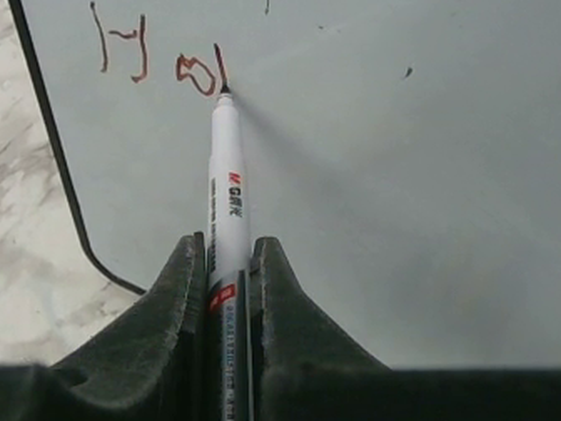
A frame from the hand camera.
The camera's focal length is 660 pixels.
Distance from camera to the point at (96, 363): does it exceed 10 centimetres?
No.
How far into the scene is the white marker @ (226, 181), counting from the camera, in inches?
Approximately 6.1 inches.
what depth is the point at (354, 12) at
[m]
It's about 0.152 metres away.
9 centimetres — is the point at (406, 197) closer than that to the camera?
No.
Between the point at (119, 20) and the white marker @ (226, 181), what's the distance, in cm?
Around 7.0 centimetres, point to point.
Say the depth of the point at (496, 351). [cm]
The camera is 22.3 centimetres from the point at (496, 351).
